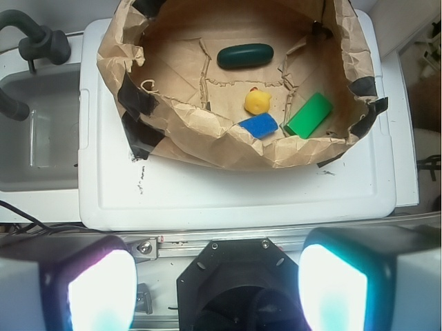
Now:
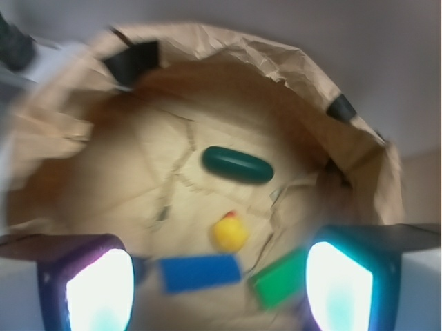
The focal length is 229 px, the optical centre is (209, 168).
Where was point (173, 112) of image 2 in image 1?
[184, 38]
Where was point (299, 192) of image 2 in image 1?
[298, 58]
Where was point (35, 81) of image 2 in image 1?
[78, 61]
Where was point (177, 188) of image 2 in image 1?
[210, 88]
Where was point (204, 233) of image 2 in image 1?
[240, 110]
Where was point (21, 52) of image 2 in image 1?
[59, 47]
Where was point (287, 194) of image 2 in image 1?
[289, 63]
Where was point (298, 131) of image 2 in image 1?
[280, 13]
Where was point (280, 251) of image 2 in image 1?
[299, 103]
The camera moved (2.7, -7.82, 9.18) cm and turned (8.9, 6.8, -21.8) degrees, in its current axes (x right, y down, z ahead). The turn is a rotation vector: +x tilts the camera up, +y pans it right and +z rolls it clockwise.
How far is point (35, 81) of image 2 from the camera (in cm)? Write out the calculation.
Same point in image 1: (78, 61)
Lens distortion: too large to triangulate
Depth ≈ 25.1 cm
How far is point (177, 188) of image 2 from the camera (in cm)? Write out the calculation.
Same point in image 1: (210, 88)
Lens distortion: small
Corrected for the turn = (210, 88) rotated by (-8.9, -6.8, 21.8) degrees = (206, 126)
Shift in y = 126 − 188 = -62 px
Pixels from centre = 126 − 168 = -42 px
Depth = (focal length × move down − pixels from centre × move ahead) / shift = (229 × (-7.82) − (-42) × 9.18) / (-62) = (-1790.78 − (-385.56)) / (-62) = -1405.22 / (-62) = 22.7 cm
